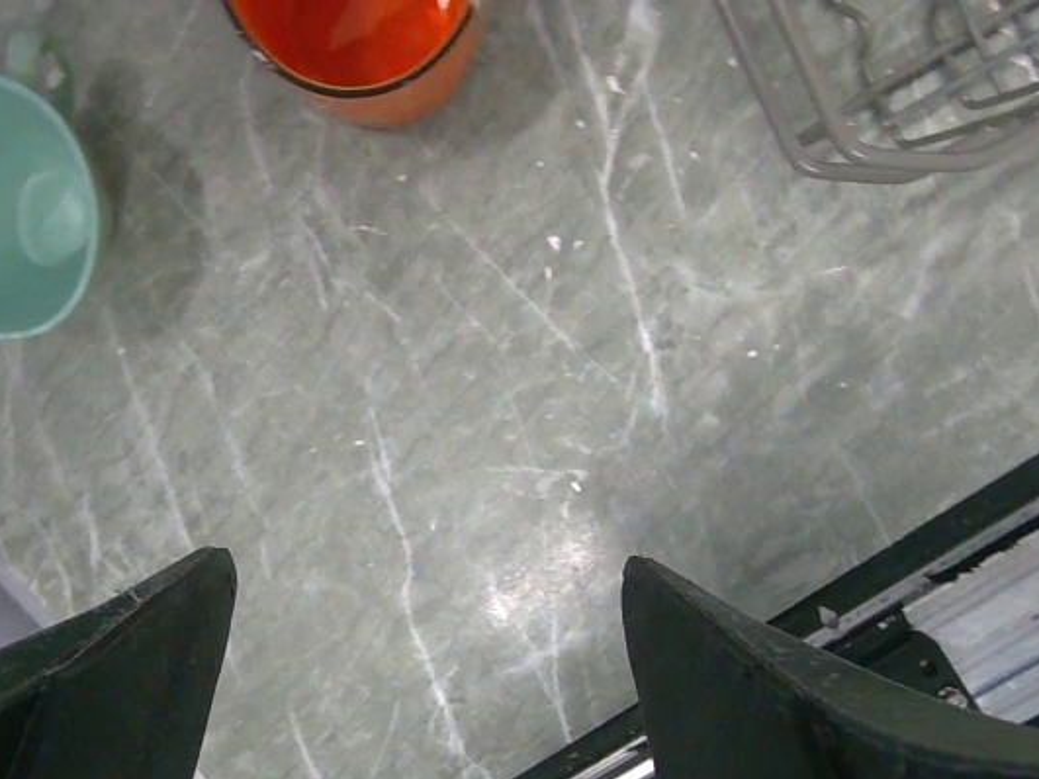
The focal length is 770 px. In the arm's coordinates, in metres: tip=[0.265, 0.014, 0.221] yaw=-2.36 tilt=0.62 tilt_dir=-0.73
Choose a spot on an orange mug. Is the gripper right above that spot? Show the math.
Orange mug: pixel (380, 63)
Spot straight below the gripper: (464, 399)
Offset right in the image: about -0.035 m
Offset up in the image: about 0.141 m
Image right, in the arm's axes = (cos(yaw), sin(yaw)) = (cos(-2.36), sin(-2.36)) = (-0.710, -0.704)
Image up, in the arm's axes = (-sin(yaw), cos(yaw)) = (0.704, -0.710)
Move = offset right * image right + offset up * image up = -0.035 * (-0.710, -0.704) + 0.141 * (0.704, -0.710) = (0.124, -0.075) m
Goal = tip + move = (0.265, 0.014) + (0.124, -0.075) = (0.389, -0.061) m
Length of the move = sqrt(0.124^2 + (-0.075)^2) = 0.145 m
Lined up (within 0.02 m)? 0.145 >= 0.02, so no
